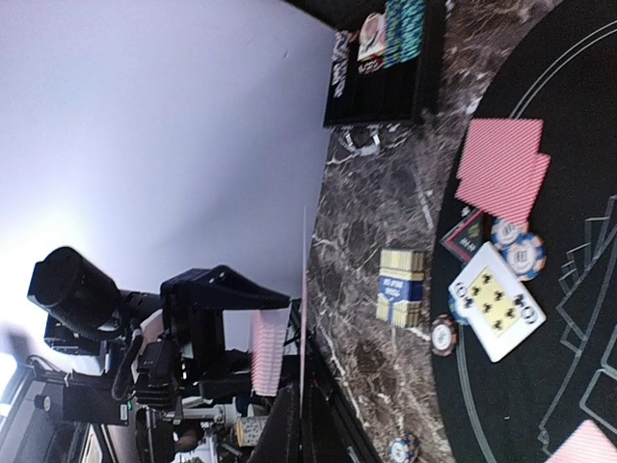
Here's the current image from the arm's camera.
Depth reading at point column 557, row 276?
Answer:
about 7.7 inches
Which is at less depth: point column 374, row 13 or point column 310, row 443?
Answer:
point column 310, row 443
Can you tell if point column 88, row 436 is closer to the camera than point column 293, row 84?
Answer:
no
